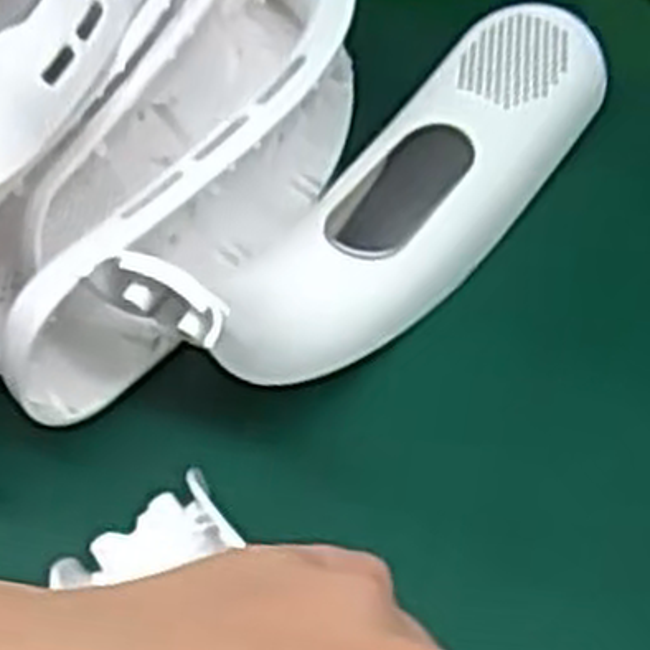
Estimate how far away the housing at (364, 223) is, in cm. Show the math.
Endpoints: (144, 325), (593, 35)
True size ≈ 15.7 cm
Size in pixels = √((593 − 144)² + (325 − 35)²) = 535 px
Focal length ≈ 1320 px
Depth = focal length × true size ÷ size in pixels = 1320 × 15.7 ÷ 535 = 38.7 cm
